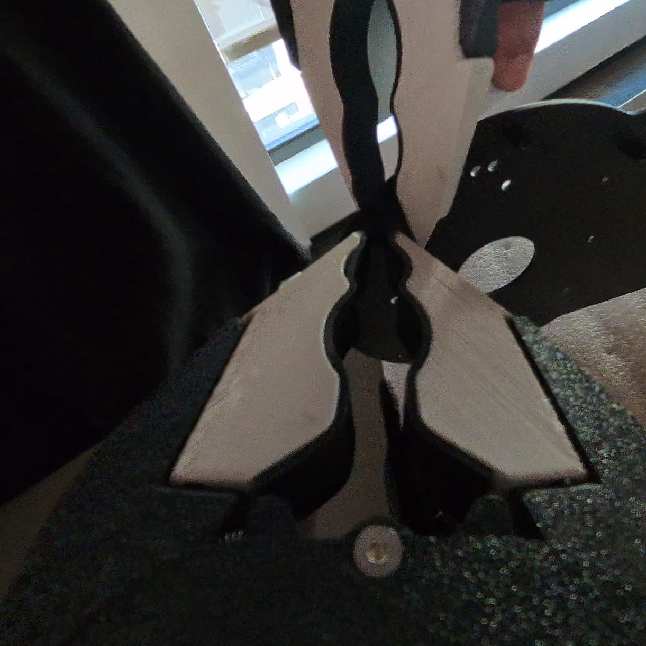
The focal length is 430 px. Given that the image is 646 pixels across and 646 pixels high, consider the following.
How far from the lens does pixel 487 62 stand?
3.94 inches

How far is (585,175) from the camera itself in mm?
150

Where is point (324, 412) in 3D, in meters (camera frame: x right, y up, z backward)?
(0.001, -0.015, -0.076)

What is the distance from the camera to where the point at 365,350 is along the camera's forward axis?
0.220 meters

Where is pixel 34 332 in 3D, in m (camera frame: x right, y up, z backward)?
(-0.178, -0.002, -0.305)

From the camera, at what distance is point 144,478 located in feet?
0.233

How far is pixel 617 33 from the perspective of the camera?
1901 mm

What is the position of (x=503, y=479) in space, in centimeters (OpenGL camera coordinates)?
(2.8, -2.3, -6.3)

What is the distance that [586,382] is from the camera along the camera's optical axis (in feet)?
0.243

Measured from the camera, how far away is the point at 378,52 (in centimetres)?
14.0

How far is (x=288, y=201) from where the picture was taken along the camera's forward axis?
1.706 metres

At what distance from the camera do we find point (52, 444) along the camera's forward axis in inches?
13.37

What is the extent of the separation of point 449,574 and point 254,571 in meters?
0.023

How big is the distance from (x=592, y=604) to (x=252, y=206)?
0.440 m
